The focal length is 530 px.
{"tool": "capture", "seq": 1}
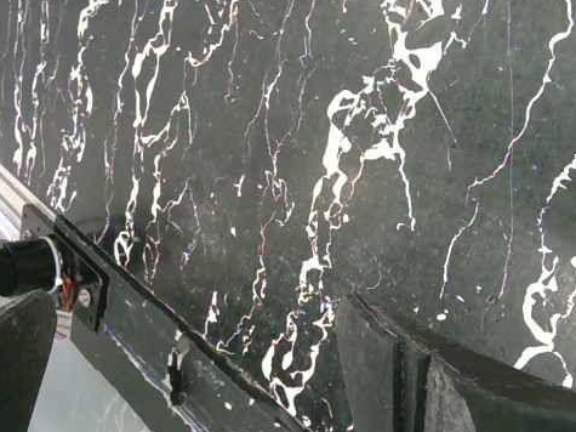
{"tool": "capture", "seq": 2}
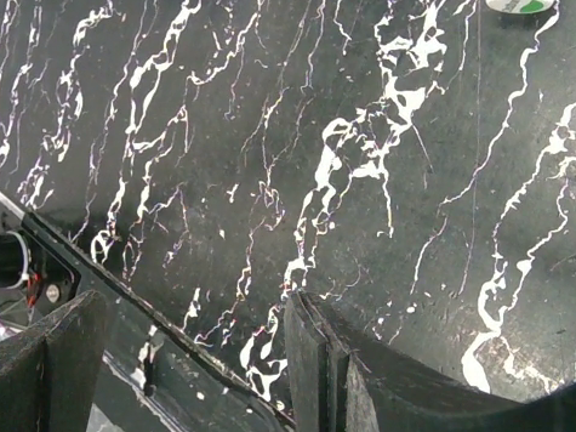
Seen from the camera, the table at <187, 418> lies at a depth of 0.44 m.
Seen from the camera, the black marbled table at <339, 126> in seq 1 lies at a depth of 0.32 m.
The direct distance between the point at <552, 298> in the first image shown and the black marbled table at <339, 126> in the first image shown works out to 0.14 m.
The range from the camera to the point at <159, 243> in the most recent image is 0.46 m.
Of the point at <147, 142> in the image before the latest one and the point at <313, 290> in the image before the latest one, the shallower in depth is the point at <313, 290> in the image before the latest one.
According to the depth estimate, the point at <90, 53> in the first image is 0.50 m from the camera.
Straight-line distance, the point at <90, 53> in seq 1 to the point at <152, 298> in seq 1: 0.24 m.
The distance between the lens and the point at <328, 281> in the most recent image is 0.38 m.
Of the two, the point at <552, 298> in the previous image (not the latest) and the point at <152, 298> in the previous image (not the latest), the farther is the point at <152, 298> in the previous image (not the latest).
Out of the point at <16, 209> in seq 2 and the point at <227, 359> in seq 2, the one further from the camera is the point at <16, 209> in seq 2.
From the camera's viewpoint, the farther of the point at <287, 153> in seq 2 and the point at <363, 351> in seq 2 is the point at <287, 153> in seq 2.
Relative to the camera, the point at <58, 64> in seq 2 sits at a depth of 0.55 m.
